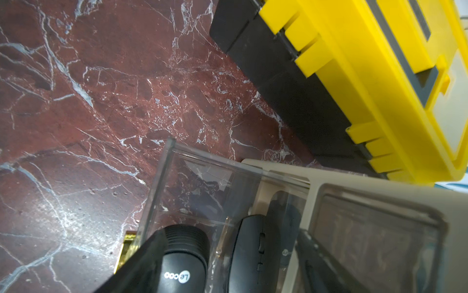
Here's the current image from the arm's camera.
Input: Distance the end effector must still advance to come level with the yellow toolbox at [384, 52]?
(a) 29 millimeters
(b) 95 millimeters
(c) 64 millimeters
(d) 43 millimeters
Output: b
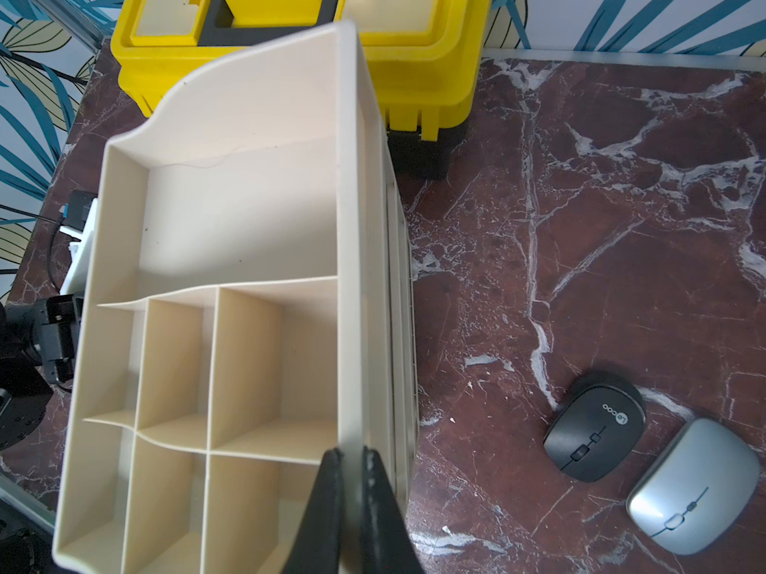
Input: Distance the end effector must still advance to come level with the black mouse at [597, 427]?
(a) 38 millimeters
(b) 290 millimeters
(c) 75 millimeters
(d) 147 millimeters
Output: d
